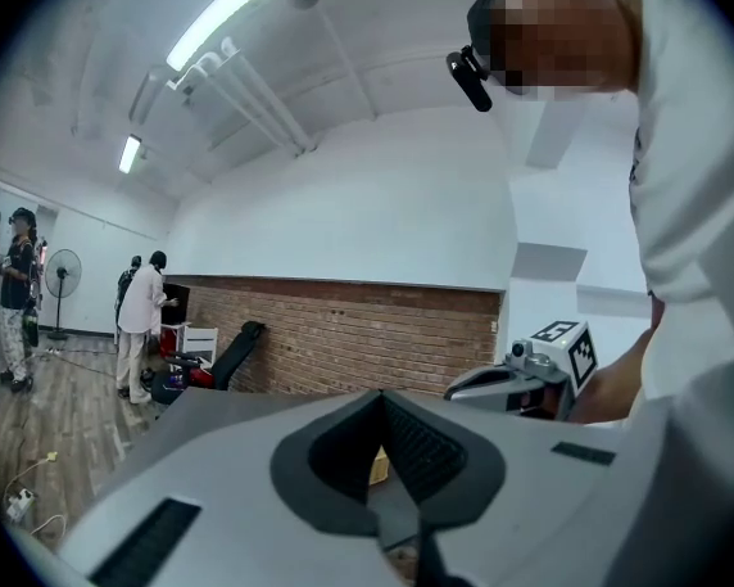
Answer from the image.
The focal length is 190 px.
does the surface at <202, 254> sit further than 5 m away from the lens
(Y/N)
N

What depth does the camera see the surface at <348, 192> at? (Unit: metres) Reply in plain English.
Maybe 1.49 m.

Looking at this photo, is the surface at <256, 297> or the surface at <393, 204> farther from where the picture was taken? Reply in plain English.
That would be the surface at <256, 297>.

